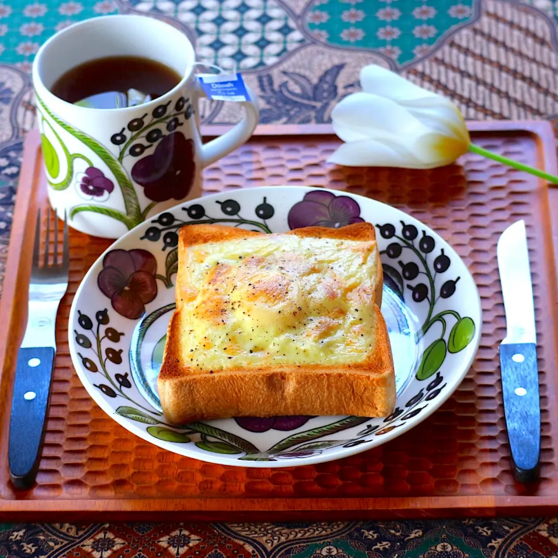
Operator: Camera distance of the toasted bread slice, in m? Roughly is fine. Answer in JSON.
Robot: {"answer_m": 0.58}
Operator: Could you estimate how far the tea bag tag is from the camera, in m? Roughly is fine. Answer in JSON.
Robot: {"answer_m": 0.65}
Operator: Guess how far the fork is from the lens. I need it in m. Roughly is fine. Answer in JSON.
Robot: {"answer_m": 0.61}
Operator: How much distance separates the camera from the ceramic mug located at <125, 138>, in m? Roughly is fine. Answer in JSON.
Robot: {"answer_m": 0.63}
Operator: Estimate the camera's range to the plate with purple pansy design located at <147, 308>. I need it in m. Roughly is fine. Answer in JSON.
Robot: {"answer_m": 0.63}
